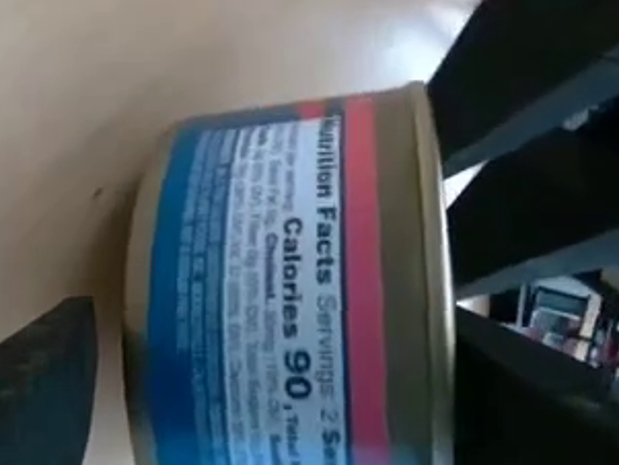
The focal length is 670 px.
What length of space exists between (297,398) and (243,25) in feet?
0.297

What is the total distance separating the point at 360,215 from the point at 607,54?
0.066 meters

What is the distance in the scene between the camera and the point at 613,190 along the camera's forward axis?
0.185 m

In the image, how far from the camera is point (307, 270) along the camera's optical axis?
0.091 metres

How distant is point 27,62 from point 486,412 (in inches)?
3.19

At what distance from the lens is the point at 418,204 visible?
0.300 feet

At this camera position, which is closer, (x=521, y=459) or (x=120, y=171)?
(x=521, y=459)

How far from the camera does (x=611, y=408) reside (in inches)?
2.90

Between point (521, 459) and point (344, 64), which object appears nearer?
point (521, 459)

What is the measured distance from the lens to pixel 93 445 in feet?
0.444

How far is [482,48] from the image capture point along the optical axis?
142mm

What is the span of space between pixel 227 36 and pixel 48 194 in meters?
0.057

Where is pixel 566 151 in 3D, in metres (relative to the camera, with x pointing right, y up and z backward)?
(0.068, 0.022, -0.196)

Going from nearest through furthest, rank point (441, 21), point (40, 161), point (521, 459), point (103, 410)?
point (521, 459)
point (40, 161)
point (103, 410)
point (441, 21)

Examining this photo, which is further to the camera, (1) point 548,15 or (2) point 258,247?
(1) point 548,15

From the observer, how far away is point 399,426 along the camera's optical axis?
0.089 m

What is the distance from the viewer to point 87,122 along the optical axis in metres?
0.112

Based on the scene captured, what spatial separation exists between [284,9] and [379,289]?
96 mm

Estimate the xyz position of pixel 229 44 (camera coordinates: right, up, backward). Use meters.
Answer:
(-0.018, 0.041, -0.145)

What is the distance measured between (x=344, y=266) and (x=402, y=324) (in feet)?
0.033

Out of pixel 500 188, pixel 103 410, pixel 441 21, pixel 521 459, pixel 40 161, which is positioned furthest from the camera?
pixel 441 21

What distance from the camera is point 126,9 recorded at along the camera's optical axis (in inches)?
4.52

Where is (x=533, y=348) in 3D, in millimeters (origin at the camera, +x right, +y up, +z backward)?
(27, -14, -89)
